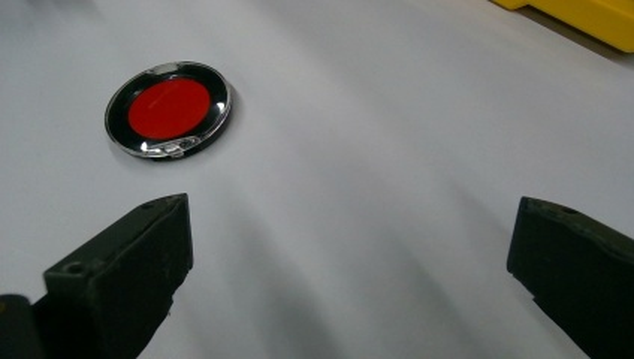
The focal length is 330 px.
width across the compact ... 61 mm
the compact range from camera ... 160 mm
